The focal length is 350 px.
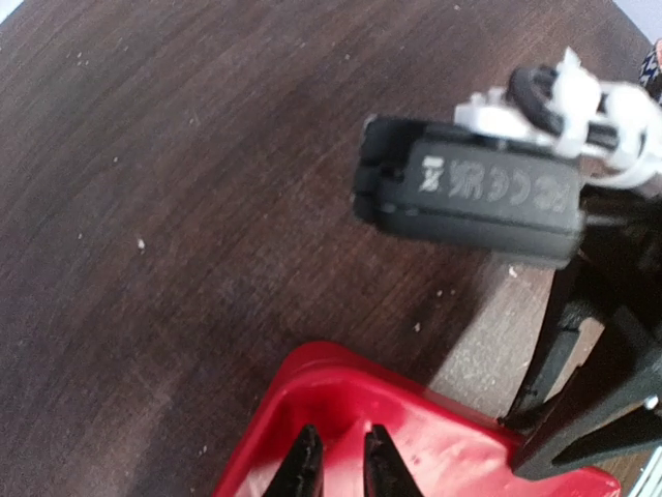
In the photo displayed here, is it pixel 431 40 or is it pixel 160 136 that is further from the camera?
pixel 431 40

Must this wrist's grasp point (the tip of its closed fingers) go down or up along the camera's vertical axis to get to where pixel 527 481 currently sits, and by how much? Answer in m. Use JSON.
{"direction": "down", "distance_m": 0.038}

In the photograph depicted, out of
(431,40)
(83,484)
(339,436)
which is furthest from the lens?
(431,40)

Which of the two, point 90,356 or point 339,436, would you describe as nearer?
point 339,436

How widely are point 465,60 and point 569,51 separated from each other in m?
0.120

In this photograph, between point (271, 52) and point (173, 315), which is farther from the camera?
point (271, 52)

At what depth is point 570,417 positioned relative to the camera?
7.8cm

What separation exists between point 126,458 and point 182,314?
0.094 metres

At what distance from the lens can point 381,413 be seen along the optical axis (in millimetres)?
105

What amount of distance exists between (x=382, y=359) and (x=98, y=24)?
0.295 metres

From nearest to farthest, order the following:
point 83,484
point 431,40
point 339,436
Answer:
point 339,436, point 83,484, point 431,40

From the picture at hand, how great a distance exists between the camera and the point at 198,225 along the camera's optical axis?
16.7 cm

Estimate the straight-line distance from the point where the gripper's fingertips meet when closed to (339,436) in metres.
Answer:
0.012

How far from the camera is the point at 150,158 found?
0.547 ft

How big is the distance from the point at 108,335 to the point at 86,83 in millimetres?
161

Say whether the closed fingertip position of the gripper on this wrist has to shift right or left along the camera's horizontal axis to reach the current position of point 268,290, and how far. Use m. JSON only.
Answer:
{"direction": "left", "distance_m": 0.036}

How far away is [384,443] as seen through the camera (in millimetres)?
79

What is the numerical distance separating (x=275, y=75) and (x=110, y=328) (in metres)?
0.168

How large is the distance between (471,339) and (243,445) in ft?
0.427

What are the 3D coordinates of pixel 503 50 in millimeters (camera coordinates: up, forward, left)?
(152, 204, -119)

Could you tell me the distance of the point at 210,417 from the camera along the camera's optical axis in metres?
0.158

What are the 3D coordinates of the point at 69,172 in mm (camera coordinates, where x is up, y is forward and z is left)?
(51, 160, 160)

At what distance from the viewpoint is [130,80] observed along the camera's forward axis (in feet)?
0.556

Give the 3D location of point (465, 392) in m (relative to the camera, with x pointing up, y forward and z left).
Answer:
(-0.074, 0.175, -0.070)

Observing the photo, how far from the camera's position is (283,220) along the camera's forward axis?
17.2 centimetres

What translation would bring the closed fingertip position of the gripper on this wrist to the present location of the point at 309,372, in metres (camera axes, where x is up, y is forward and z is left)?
(0.017, 0.013, 0.011)

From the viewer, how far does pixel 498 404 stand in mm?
177
